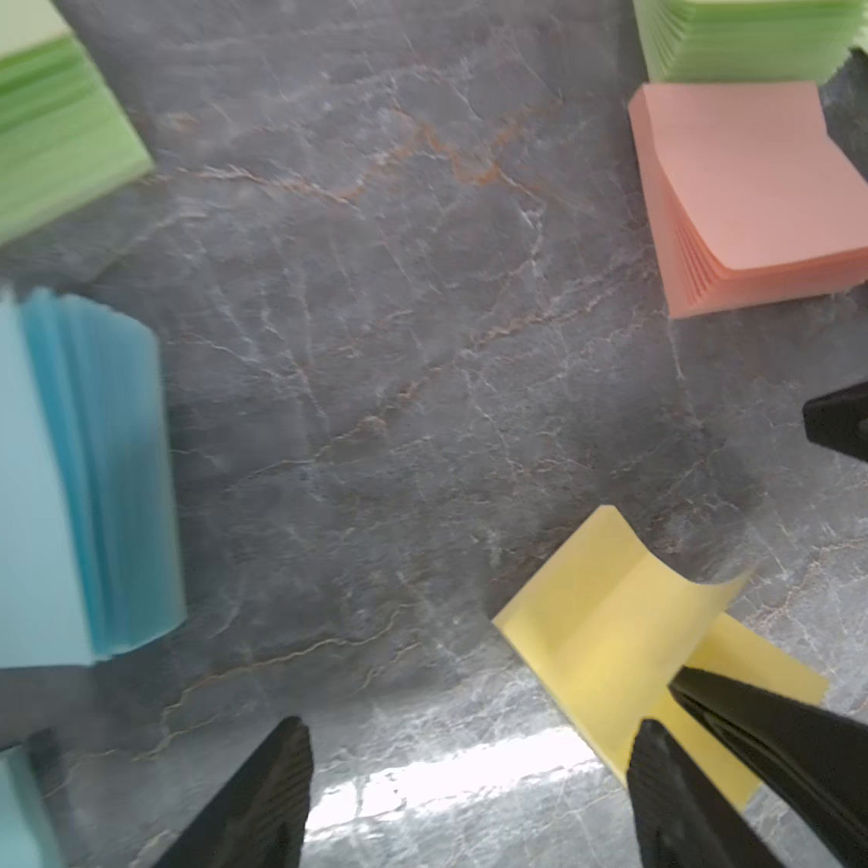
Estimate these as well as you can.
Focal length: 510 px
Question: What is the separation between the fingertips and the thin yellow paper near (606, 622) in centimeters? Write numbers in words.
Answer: Eight centimetres.

